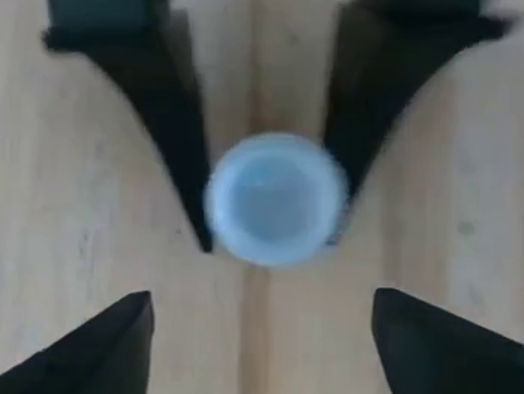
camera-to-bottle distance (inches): 5
